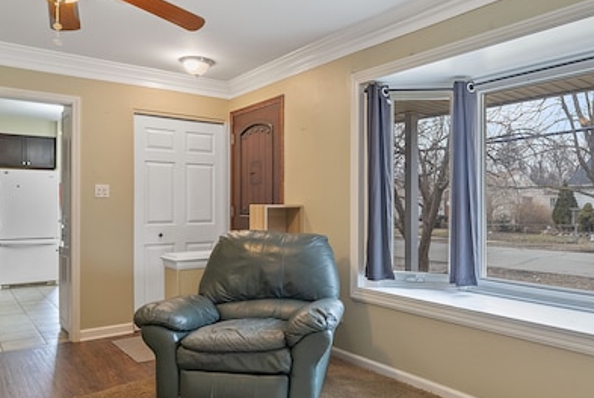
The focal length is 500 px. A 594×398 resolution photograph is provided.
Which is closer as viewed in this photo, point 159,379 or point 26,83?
point 159,379

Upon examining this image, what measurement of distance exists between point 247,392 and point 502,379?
1.36 m

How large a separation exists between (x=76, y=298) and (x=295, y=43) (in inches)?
112

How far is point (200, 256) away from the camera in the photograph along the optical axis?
4.25 metres

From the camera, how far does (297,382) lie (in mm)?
2627

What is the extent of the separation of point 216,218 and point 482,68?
3.15 metres

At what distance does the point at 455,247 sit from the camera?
10.6ft

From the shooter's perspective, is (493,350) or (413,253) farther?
(413,253)

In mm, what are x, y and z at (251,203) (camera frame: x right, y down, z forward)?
(-425, 46, 4967)

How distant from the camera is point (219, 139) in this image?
209 inches

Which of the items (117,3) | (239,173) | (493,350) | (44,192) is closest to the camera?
(493,350)

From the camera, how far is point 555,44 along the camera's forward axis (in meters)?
2.57

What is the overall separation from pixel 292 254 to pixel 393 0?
173 centimetres

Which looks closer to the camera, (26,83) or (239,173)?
(26,83)

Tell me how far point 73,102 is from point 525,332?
3999 millimetres

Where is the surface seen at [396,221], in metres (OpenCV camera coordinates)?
(0.77, 0.17, 3.72)

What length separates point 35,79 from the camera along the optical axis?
14.4 ft

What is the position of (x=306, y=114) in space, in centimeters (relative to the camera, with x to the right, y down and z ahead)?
(9, -70, 414)

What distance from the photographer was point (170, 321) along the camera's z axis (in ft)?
9.05

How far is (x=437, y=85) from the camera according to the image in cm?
349

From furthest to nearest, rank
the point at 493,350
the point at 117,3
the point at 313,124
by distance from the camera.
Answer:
the point at 313,124 > the point at 117,3 > the point at 493,350

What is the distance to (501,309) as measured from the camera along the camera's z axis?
8.84 ft

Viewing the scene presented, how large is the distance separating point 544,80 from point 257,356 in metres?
2.35
